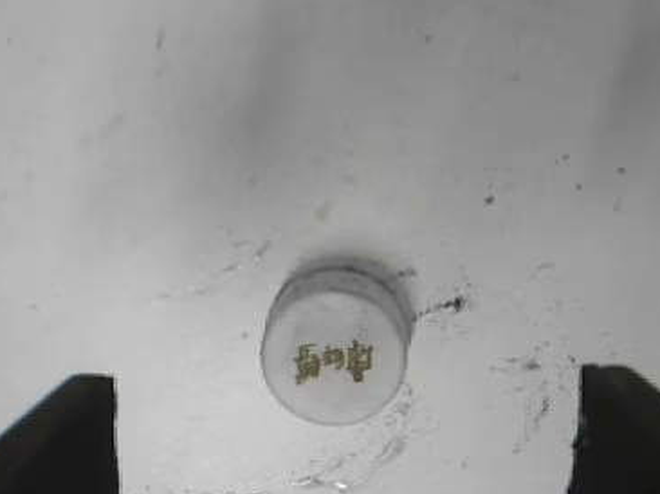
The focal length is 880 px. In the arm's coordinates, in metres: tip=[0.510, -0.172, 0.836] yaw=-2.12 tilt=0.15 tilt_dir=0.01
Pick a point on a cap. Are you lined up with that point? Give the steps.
Cap: at (338, 348)
Going straight down, the gripper lands at: (364, 309)
Offset right in the image: about -0.005 m
Offset up in the image: about -0.008 m
Image right, in the arm's axes = (cos(yaw), sin(yaw)) = (cos(-2.12), sin(-2.12)) = (-0.522, -0.853)
Image up, in the arm's axes = (-sin(yaw), cos(yaw)) = (0.853, -0.522)
Move = offset right * image right + offset up * image up = -0.005 * (-0.522, -0.853) + (-0.008) * (0.853, -0.522) = (-0.004, 0.008) m
Goal = tip + move = (0.510, -0.172) + (-0.004, 0.008) = (0.506, -0.164) m
Distance to move = sqrt((-0.004)^2 + 0.008^2) = 0.009 m
Lined up (within 0.02 m)? 0.009 < 0.02, so yes
